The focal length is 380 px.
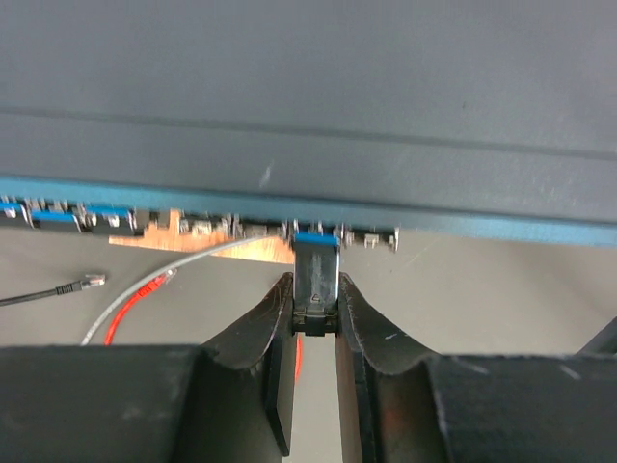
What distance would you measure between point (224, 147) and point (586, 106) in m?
0.084

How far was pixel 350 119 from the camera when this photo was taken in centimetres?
8.7

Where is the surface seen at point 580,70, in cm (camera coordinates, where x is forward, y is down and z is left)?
(8.5, -3.7, -6.1)

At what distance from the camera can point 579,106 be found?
0.281 feet

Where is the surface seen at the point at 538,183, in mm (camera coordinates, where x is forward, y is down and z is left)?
(87, -11, -53)

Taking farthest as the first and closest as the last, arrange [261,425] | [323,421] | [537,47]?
[323,421]
[537,47]
[261,425]

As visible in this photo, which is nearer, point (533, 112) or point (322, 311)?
point (533, 112)

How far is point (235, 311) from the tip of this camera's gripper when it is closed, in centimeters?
25.8

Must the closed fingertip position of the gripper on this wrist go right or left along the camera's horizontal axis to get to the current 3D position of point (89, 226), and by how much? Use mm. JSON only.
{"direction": "left", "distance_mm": 62}

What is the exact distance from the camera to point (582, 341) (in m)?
0.382

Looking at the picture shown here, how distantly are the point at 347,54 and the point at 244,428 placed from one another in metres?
0.079

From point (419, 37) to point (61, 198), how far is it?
93 mm

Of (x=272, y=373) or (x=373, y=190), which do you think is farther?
(x=373, y=190)

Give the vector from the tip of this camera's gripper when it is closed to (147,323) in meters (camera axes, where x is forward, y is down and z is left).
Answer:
(0.237, 0.075, 0.172)

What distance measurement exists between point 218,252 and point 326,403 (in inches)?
7.45

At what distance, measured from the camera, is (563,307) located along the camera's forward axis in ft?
1.259

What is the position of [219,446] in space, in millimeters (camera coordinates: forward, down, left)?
(47, 27, 12)

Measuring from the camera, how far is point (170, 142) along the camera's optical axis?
0.289ft

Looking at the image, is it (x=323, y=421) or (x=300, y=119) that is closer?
(x=300, y=119)

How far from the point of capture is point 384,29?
8.6 centimetres

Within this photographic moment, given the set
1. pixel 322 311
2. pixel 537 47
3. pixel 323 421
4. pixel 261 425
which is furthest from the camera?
pixel 323 421

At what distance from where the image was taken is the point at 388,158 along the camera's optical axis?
8.7 centimetres

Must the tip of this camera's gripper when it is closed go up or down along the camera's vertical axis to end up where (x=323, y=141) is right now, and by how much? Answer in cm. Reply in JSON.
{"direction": "up", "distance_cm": 4.0}

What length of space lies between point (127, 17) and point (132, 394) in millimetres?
88

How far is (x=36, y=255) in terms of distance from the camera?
1.282ft

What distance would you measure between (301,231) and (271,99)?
1.32 inches

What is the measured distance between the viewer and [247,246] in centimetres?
37.9
